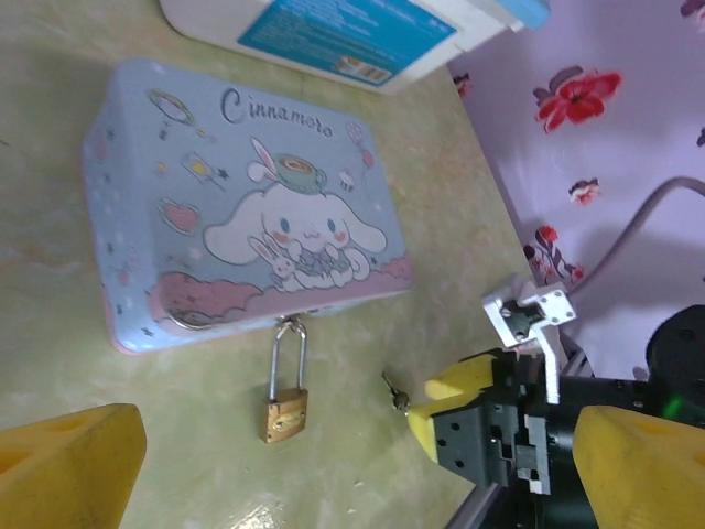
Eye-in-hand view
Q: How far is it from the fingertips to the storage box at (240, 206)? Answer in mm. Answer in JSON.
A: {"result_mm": 142}
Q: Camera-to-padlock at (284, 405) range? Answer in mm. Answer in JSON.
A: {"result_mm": 255}
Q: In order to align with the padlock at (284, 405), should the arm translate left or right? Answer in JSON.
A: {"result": "left"}
